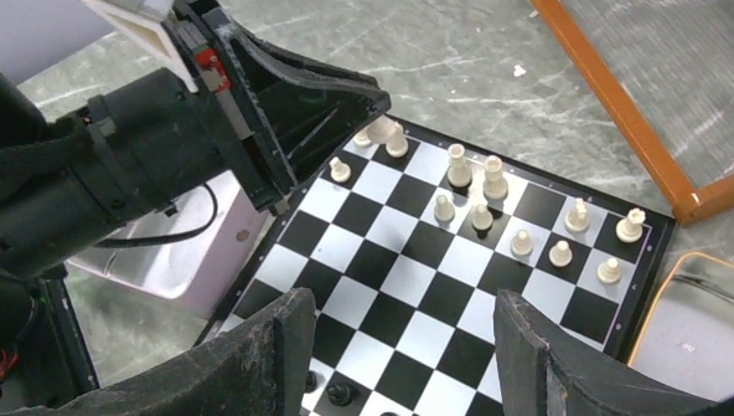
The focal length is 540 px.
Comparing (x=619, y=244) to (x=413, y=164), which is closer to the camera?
(x=619, y=244)

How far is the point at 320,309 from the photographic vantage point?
15.76 inches

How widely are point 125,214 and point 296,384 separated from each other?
167mm

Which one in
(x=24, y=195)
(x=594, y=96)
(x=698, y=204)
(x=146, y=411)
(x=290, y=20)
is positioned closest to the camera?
(x=146, y=411)

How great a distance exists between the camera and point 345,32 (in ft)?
1.79

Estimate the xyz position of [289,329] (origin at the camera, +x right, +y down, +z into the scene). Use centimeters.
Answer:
(-1.7, 2.8, 12.3)

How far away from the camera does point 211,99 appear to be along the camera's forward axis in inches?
9.37

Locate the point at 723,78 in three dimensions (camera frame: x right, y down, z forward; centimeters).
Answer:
(29.9, -10.9, 42.6)

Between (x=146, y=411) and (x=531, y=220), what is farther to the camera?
(x=531, y=220)

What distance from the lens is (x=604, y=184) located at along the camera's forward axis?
41.1 cm

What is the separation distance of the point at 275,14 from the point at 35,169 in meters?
0.40

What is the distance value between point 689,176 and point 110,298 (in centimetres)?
47.9

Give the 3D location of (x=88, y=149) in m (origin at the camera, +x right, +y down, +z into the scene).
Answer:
(-0.119, -0.025, 0.247)

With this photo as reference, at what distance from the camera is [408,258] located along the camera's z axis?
15.82 inches

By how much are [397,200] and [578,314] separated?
0.16 meters

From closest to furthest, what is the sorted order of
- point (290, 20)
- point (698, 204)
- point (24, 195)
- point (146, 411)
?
point (146, 411), point (24, 195), point (698, 204), point (290, 20)

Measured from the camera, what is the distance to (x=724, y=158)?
39.5 centimetres

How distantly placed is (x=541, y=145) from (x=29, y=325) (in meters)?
0.44

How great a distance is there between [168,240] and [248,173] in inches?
5.84

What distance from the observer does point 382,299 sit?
1.286 ft

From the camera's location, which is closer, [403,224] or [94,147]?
[94,147]

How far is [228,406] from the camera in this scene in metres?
0.09

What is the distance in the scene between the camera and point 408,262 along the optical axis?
0.40 m
